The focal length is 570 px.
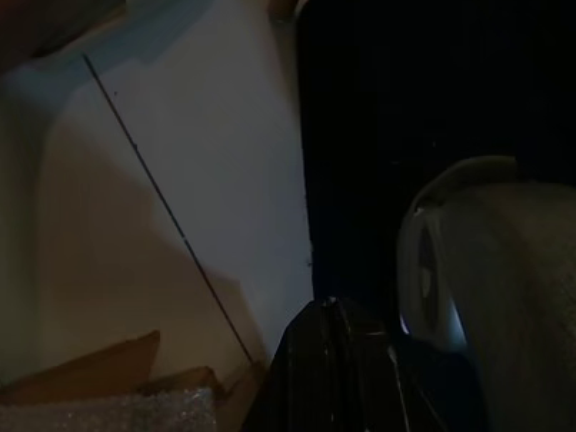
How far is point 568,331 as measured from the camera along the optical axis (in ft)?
0.407

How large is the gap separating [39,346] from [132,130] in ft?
0.761

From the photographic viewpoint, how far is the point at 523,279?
0.498ft

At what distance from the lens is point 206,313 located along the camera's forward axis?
0.574 metres

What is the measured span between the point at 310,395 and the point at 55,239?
0.529m

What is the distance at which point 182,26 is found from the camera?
0.551m

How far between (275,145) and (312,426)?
0.510 meters

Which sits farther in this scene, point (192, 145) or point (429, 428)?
point (192, 145)

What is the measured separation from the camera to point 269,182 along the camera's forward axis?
1.893 feet

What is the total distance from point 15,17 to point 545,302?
42.1cm

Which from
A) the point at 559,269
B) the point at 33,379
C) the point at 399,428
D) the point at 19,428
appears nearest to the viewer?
the point at 399,428

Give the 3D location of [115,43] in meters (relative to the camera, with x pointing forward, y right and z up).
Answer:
(0.546, -0.163, 0.161)

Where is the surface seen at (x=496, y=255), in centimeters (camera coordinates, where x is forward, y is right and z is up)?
(17.5, 6.4, -1.2)

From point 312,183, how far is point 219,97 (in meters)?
0.123

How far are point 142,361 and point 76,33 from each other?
0.289m

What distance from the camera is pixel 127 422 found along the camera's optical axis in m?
0.374

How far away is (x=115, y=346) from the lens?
1.793 feet

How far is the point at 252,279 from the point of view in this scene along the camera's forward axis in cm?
58.4

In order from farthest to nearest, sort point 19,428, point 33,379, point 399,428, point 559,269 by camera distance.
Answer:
point 33,379 > point 19,428 > point 559,269 > point 399,428

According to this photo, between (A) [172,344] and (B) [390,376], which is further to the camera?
(A) [172,344]

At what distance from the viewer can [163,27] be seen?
0.549 m

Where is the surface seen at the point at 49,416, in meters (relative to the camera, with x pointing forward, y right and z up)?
(0.354, -0.152, -0.128)

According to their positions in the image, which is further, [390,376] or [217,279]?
[217,279]
